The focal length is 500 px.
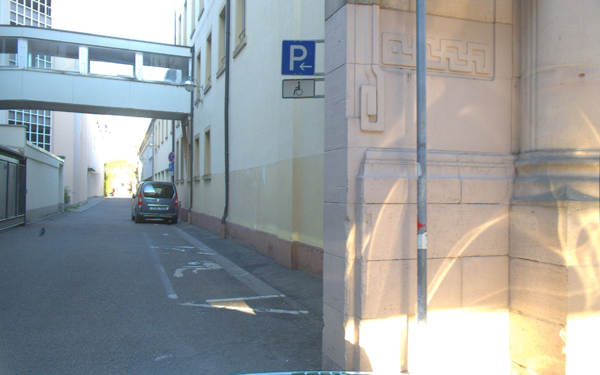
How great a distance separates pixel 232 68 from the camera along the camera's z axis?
13673mm

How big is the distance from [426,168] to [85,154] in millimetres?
50559

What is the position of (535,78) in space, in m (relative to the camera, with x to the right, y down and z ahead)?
(1.62, -0.71, 3.55)

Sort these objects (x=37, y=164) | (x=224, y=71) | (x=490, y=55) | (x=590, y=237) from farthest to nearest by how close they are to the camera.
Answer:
(x=37, y=164)
(x=224, y=71)
(x=490, y=55)
(x=590, y=237)

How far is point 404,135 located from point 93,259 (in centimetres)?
728

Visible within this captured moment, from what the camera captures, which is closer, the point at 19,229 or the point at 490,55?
the point at 490,55

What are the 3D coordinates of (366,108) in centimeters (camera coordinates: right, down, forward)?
(40, -47, 330)

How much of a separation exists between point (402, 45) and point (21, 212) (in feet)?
57.2

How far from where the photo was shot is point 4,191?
14729 mm

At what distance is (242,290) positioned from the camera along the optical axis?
6.51m

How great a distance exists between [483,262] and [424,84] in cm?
124

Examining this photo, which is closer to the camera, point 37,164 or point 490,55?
point 490,55

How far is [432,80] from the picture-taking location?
11.3 ft

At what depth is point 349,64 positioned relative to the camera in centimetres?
331

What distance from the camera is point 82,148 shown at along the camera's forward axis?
44.6 metres

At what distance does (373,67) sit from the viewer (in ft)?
10.9

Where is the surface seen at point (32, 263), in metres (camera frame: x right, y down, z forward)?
(-4.55, 1.26, 8.44)

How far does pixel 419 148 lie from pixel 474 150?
0.47 m

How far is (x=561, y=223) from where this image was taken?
126 inches

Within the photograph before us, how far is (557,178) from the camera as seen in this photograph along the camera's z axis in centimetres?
330

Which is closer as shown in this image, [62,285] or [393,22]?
[393,22]

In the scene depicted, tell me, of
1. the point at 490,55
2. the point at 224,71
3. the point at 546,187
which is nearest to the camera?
the point at 546,187

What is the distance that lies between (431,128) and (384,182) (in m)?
0.51
